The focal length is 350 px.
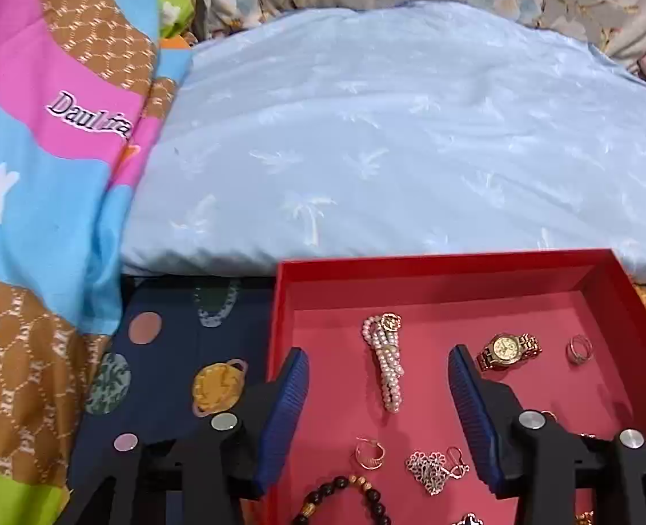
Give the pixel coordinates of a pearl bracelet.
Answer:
[389, 365]

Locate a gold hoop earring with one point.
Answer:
(371, 453)

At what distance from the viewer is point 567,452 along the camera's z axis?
54 mm

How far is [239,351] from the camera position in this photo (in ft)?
0.742

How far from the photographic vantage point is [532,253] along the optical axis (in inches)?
7.85

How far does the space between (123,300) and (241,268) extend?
0.121 m

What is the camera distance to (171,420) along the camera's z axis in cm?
19.4

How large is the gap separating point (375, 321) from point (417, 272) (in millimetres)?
42

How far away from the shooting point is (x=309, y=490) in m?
0.160

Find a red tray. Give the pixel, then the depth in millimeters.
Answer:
(624, 328), 176 millimeters

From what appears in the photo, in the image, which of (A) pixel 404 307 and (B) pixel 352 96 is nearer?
(A) pixel 404 307

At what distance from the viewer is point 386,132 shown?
328mm

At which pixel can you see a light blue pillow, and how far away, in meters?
[434, 148], 0.308 meters

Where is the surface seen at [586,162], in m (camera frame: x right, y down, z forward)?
(0.288, -0.114, 0.298)

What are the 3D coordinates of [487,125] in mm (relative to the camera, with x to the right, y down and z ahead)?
(180, -156, 341)

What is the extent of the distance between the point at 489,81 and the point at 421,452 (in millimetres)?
516

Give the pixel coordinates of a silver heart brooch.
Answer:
(431, 468)

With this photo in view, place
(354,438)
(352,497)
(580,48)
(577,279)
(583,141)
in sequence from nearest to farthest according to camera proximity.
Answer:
(352,497), (354,438), (577,279), (583,141), (580,48)

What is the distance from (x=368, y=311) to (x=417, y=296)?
1.35 inches

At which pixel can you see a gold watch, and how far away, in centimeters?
[508, 349], 19.1 centimeters

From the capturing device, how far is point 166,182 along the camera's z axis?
0.288 metres

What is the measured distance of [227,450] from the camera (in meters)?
0.071

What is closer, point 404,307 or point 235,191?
point 404,307
